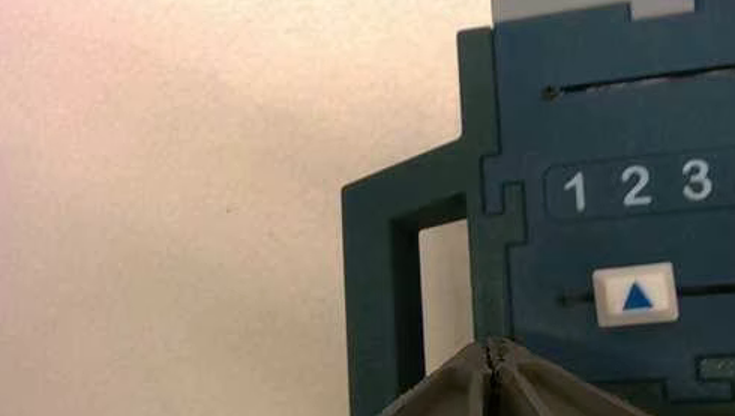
Can you tell me whether the spot at <731, 146> or the spot at <257, 311> is closer to the camera?
The closer one is the spot at <731, 146>.

How far does the spot at <731, 146> sit from the bottom slider at <636, 295>? Answer in millimetres. A rough figure will do.
Approximately 46mm.

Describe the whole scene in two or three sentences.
A dark blue-green panel with a handle-like frame on its left side lies on a plain, pale surface. The panel has the numbers 1, 2 and 3 in white, dark slots, and a white piece with a blue triangle sitting on one of the slots. Grey gripper fingers reach in from the bottom edge.

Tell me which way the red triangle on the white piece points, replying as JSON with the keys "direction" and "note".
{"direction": "up", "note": "The triangle on the white piece is blue, not red."}

which of the bottom slider at <636, 295> and the spot at <224, 150> does the camera see from farther away
I think the spot at <224, 150>.

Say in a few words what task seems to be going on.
Apparently working with a slider panel

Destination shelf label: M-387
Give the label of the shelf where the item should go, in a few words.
M-387

